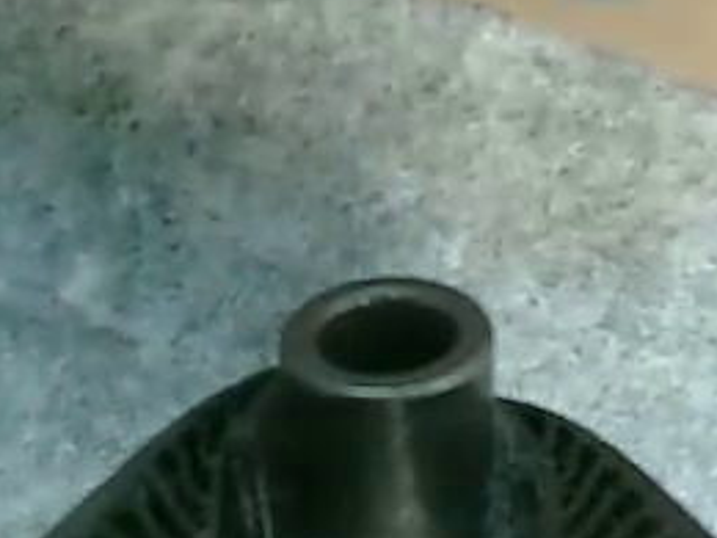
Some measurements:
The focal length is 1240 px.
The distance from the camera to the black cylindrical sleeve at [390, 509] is 0.112 metres.
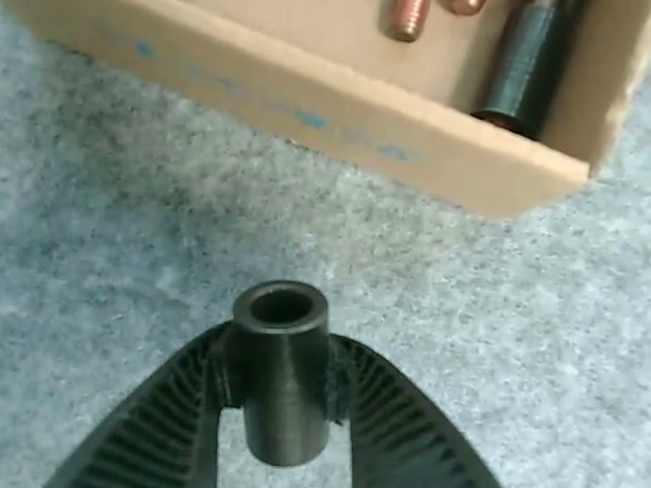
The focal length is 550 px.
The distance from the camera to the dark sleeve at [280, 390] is 0.111 metres.
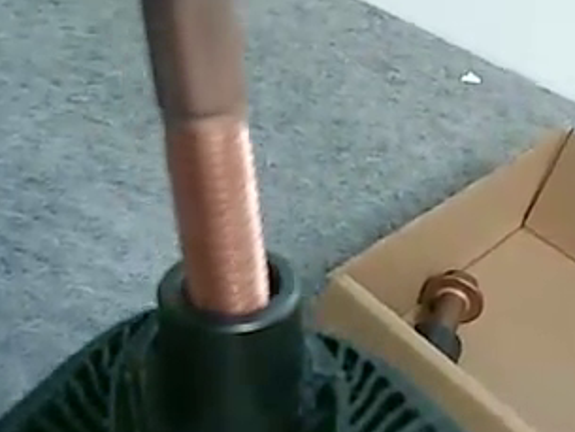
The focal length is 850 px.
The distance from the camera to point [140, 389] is 0.111 metres.
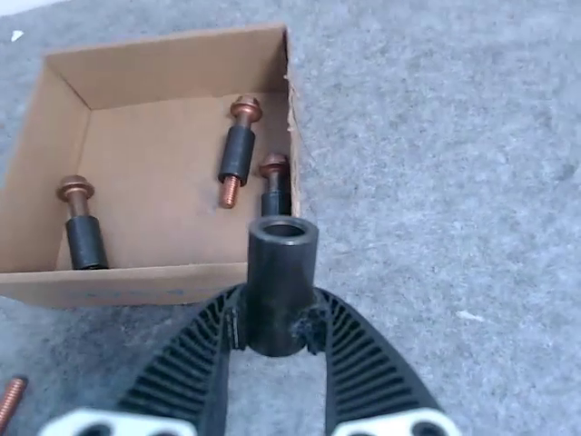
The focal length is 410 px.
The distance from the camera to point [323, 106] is 0.277 metres.
